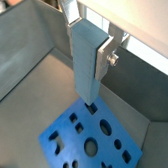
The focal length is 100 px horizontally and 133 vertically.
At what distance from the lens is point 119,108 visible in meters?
0.412

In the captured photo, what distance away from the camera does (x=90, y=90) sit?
152mm

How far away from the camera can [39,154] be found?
344mm

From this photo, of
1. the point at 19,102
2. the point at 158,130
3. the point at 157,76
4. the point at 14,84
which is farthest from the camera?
the point at 14,84

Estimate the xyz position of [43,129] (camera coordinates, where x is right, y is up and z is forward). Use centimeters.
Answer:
(-14.6, -12.8, 37.9)

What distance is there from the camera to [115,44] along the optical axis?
102 millimetres

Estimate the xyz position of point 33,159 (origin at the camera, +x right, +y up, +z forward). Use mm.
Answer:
(-162, -189, 339)

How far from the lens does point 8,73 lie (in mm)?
439

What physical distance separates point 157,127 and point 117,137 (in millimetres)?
153

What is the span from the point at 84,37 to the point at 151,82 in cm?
30.0

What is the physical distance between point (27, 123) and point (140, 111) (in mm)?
435

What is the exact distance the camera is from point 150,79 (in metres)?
0.315

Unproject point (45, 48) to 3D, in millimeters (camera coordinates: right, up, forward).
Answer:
(-190, 137, 532)

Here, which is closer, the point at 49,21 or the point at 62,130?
the point at 62,130

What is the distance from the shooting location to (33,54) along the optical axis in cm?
49.7

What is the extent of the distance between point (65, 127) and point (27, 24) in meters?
0.401

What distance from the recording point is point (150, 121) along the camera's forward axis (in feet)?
1.266

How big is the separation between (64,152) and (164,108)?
1.093 ft

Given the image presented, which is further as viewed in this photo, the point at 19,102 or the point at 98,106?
the point at 19,102

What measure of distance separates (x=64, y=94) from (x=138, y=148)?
0.304m

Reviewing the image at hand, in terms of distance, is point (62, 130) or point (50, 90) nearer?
point (62, 130)

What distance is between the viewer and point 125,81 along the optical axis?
37.5cm

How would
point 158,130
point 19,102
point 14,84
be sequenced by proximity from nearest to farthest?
1. point 158,130
2. point 19,102
3. point 14,84
